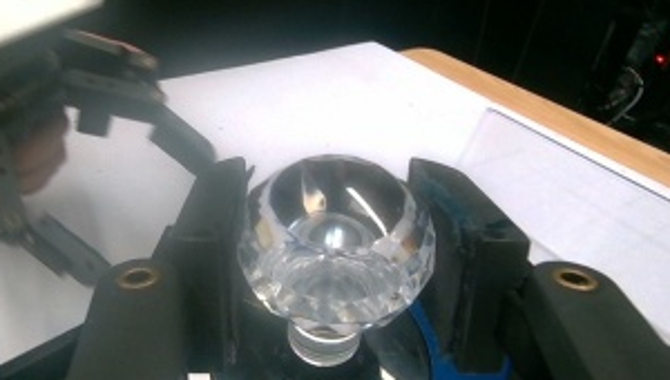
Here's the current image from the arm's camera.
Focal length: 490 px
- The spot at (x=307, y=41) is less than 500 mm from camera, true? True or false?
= False
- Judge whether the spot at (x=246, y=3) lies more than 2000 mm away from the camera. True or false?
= False
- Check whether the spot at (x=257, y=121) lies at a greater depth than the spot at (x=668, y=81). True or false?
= False
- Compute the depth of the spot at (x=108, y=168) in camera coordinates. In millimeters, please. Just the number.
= 357
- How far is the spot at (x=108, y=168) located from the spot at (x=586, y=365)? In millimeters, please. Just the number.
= 364
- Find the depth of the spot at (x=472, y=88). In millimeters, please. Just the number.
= 571
